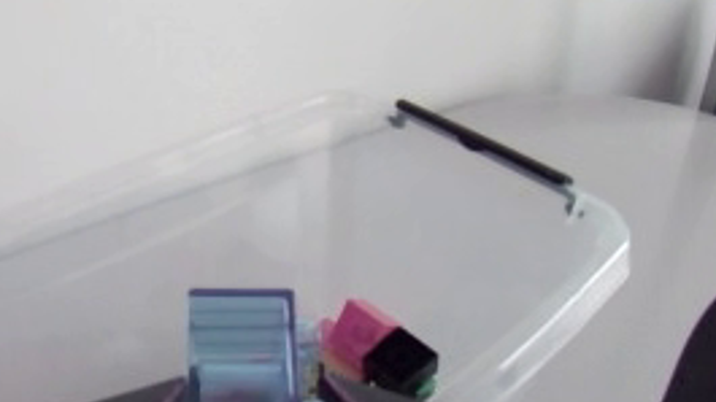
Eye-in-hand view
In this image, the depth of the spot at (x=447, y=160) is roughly 31.0 cm.
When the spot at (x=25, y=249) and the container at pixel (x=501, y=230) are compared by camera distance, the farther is the container at pixel (x=501, y=230).
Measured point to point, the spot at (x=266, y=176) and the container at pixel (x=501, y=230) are 12.6 cm apart.
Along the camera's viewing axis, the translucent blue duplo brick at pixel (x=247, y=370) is 10.0 cm out.
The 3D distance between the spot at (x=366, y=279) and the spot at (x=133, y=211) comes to 16.2 cm.
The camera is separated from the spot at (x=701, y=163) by 70.1 cm.
